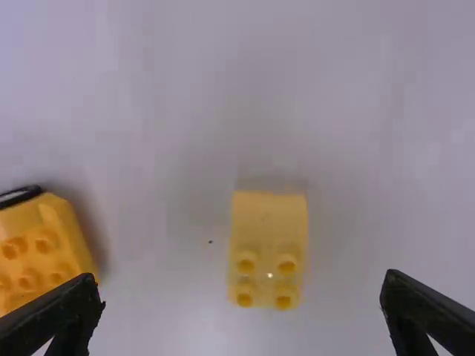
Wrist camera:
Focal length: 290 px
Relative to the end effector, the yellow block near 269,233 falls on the right.
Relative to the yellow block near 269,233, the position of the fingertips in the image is lower.
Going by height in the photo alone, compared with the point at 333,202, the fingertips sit lower.
